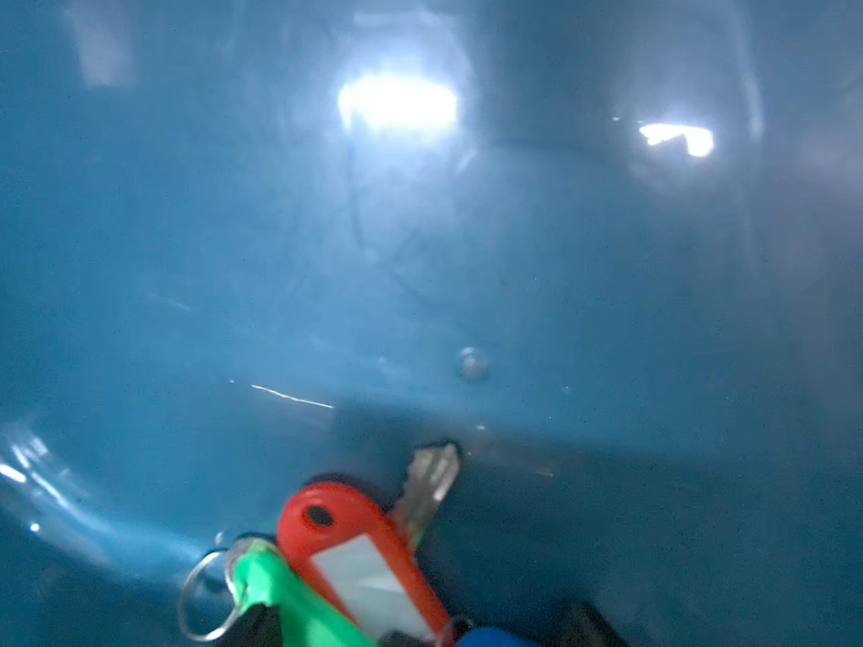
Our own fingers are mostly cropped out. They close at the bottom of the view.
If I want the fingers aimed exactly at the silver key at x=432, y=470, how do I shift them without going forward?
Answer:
Adjust 1 millimetre to the right and 33 millimetres up.
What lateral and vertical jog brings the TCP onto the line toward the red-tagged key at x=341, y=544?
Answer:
17 millimetres to the left and 17 millimetres up, then it's aligned.
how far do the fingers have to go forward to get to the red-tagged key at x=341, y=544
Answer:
Close to 7 millimetres.
